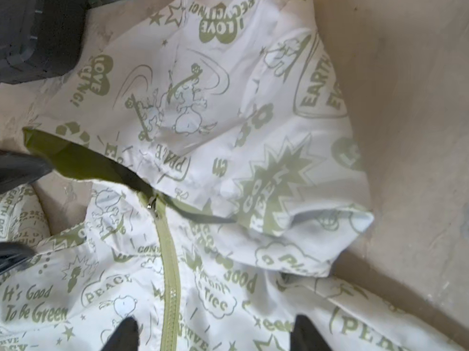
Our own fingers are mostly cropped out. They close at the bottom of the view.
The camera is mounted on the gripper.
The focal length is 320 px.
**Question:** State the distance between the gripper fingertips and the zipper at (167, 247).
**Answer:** 7.8 in.

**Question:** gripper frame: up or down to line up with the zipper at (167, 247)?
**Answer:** Down.

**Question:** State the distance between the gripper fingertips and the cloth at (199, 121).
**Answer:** 7.3 in.

